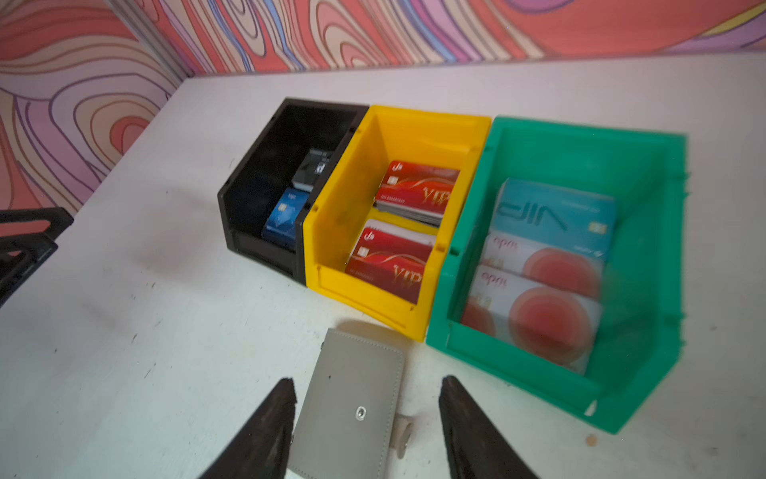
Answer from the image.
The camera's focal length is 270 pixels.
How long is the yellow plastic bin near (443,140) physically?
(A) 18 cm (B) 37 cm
(A)
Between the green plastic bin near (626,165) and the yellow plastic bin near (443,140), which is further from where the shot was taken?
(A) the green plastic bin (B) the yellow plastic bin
(B)
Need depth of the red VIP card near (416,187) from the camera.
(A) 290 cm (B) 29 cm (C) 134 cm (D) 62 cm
(B)
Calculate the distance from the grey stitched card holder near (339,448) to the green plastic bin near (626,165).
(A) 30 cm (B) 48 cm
(A)
